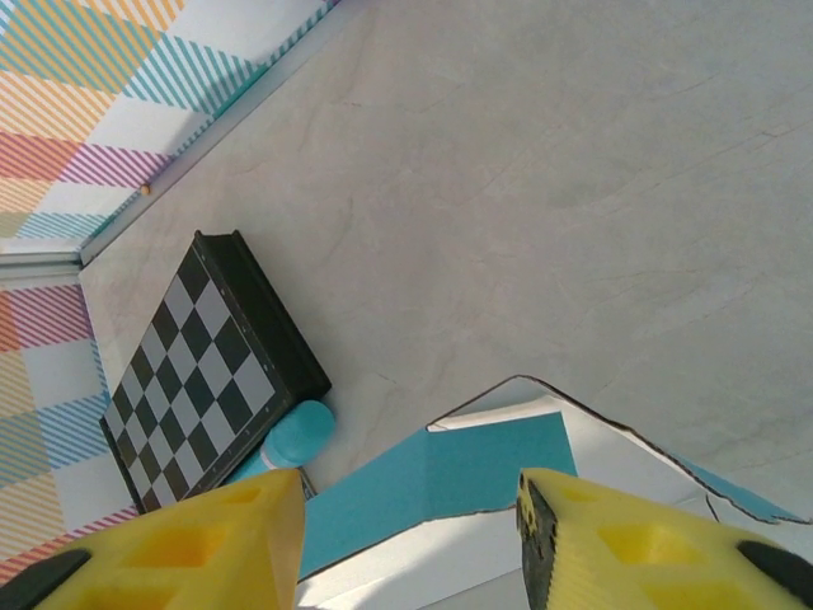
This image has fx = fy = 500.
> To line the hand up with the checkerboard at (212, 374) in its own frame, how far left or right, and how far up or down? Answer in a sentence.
The alignment correction needed for the checkerboard at (212, 374) in the gripper's own frame is 176 mm to the left and 185 mm down.
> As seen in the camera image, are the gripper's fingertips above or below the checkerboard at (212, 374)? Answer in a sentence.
In the camera image, the gripper's fingertips are below the checkerboard at (212, 374).
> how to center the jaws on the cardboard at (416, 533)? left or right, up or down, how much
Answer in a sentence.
Shift it 2 mm to the right and 29 mm down.
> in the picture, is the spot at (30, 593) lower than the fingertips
Yes.
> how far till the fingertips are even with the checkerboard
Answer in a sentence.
It's 314 mm.
